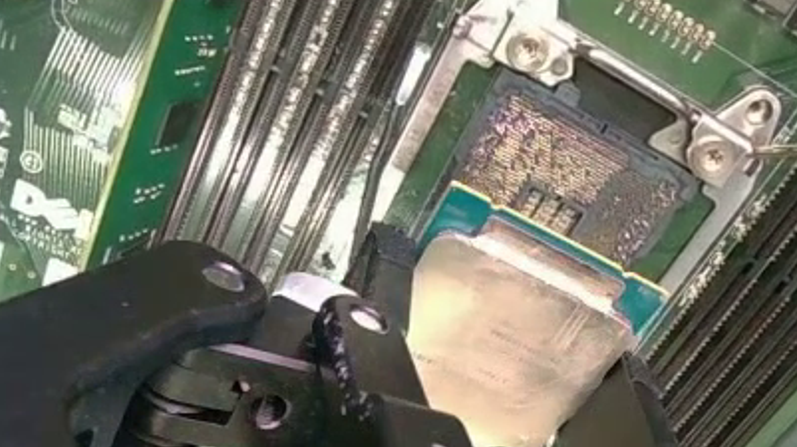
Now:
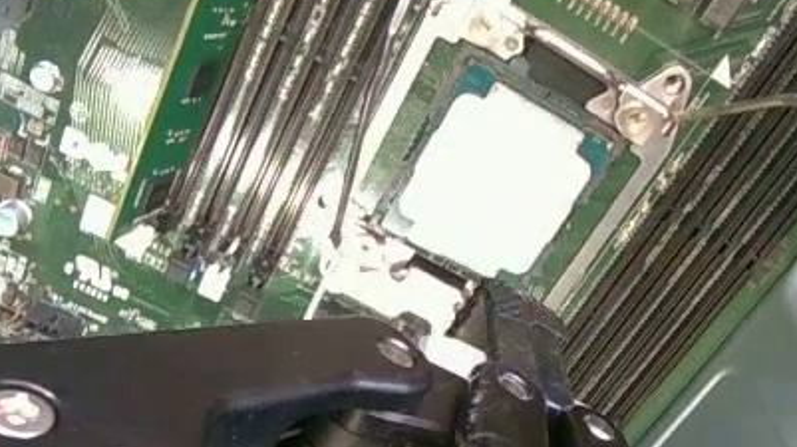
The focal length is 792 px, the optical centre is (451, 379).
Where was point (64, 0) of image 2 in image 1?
[5, 28]
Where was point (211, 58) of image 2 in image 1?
[186, 98]
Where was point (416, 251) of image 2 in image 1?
hidden
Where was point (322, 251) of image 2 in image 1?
hidden
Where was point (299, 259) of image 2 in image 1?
hidden
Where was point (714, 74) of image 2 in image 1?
out of view
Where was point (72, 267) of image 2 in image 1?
hidden
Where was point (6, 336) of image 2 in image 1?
out of view
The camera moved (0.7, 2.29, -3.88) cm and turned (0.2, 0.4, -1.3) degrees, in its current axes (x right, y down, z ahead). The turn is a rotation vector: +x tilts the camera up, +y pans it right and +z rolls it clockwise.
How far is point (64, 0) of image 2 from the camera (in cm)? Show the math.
In image 1: (5, 28)
Lens distortion: small
Corrected for the turn = (5, 28) rotated by (-0.2, -0.4, 1.3) degrees = (6, 20)
Parallax in x = 6 − 64 = -58 px
Pixels from centre = 6 − 451 = -445 px
Depth = (focal length × move right − pixels from centre × move ahead) / parallax = (792 × 0.7 − (-445) × (-3.88)) / (-58) = (554.4 − 1726.6) / (-58) = -1172.2 / (-58) = 20.2 cm
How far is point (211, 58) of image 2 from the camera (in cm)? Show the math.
In image 1: (186, 98)
Lens distortion: small
Corrected for the turn = (186, 98) rotated by (-0.2, -0.4, 1.3) degrees = (187, 94)
Parallax in y = 94 − 58 = 36 px
Pixels from centre = 94 − 379 = -285 px
Depth = (focal length × move down − pixels from centre × move ahead) / parallax = (792 × 2.29 − (-285) × (-3.88)) / 36 = (1813.68 − 1105.8) / 36 = 707.88 / 36 = 19.7 cm
